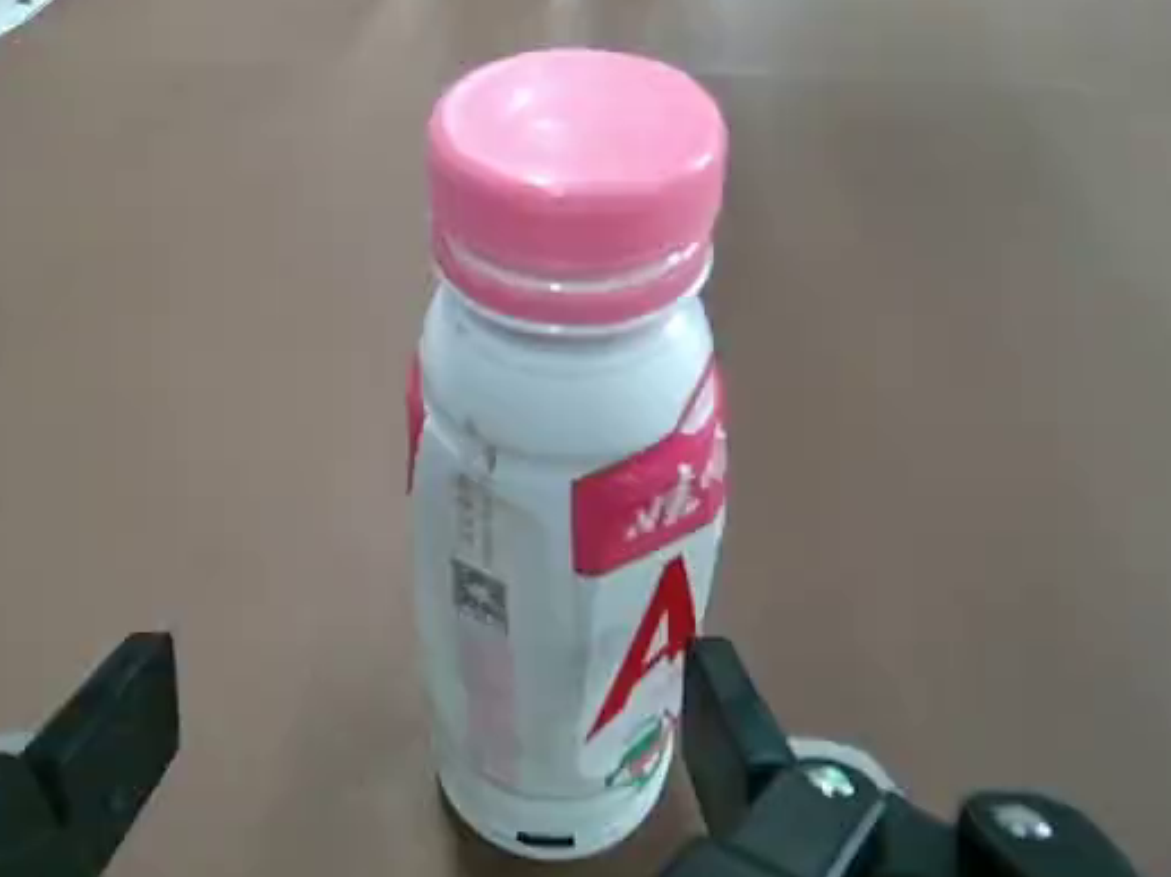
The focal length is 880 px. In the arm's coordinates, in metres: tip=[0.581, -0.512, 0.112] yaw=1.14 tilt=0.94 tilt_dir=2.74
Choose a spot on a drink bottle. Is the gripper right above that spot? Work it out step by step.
Drink bottle: at (571, 513)
Going straight down, the gripper lands at: (472, 860)
Error right in the image ≈ 0.024 m
Error up in the image ≈ 0.001 m
Image right, in the arm's axes = (cos(yaw), sin(yaw)) = (cos(1.14), sin(1.14)) = (0.418, 0.909)
Image up, in the arm's axes = (-sin(yaw), cos(yaw)) = (-0.909, 0.418)
Move = error right × image right + error up × image up = 0.024 × (0.418, 0.909) + 0.001 × (-0.909, 0.418) = (0.009, 0.022) m
Target = tip + move = (0.581, -0.512) + (0.009, 0.022) = (0.590, -0.490) m
Length of the move = √(0.009² + 0.022²) = 0.024 m
Lined up (within 0.02 m)? 0.024 ≥ 0.02, so no
